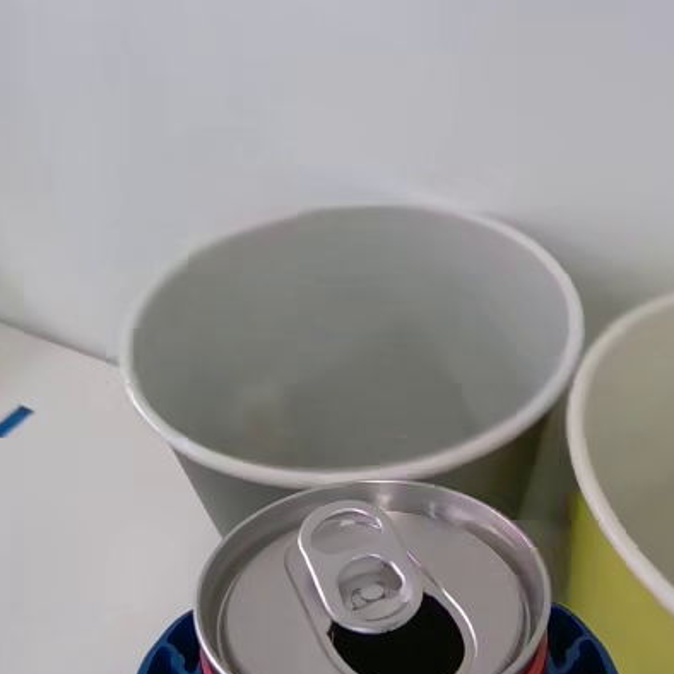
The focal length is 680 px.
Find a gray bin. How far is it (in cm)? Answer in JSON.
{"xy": [207, 476], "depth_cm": 26.1}
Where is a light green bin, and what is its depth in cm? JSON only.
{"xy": [656, 640], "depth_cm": 21.5}
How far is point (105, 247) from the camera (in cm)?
54.6
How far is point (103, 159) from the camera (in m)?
0.479
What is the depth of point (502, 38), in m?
0.302
